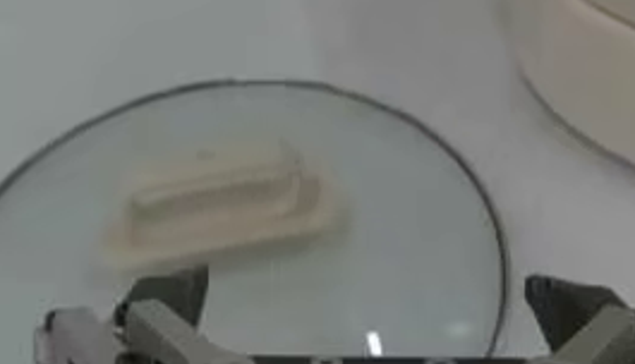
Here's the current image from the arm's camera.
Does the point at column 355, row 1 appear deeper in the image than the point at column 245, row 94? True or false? true
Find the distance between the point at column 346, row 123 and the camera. around 19 inches
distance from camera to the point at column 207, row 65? around 21 inches
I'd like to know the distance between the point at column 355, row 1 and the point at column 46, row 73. around 9 inches
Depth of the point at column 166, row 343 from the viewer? around 6 inches
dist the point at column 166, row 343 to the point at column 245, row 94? around 13 inches
